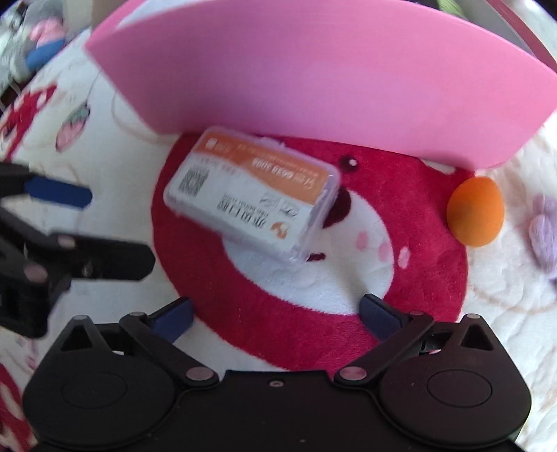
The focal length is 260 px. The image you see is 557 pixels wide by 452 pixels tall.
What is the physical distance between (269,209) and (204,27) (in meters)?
0.100

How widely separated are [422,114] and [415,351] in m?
0.128

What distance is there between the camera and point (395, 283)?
0.134m

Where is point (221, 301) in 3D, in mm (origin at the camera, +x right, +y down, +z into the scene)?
(-31, 35, 142)

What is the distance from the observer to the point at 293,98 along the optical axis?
13.7 cm

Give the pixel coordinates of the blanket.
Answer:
[487, 306]

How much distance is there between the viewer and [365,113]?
0.444 ft

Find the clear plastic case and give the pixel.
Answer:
(252, 194)

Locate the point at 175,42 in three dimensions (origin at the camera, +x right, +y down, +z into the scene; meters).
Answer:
(-0.053, -0.105, 0.100)

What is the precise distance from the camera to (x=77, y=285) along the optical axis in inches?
6.07

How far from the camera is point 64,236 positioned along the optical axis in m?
0.063

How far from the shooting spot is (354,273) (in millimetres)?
139

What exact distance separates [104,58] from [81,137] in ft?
0.511

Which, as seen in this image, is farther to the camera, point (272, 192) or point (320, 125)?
point (320, 125)

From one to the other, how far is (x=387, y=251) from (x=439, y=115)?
0.088 metres

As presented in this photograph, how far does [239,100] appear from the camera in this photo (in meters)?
0.146

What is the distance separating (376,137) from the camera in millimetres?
154

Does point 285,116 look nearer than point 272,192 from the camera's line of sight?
No

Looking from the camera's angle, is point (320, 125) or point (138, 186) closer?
point (320, 125)
